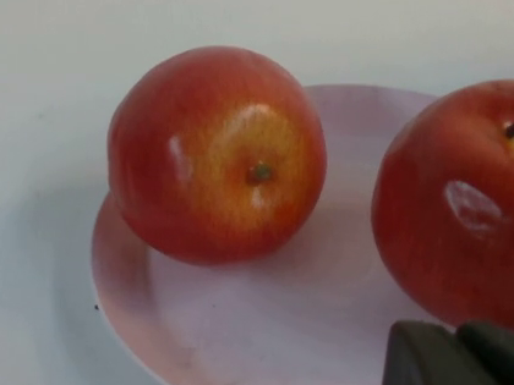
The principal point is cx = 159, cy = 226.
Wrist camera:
Locate the apple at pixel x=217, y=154 in 3D relative to the camera. Output x, y, z in inches, where the axes are x right, y down, z forward.
0.7, -0.9, 8.8

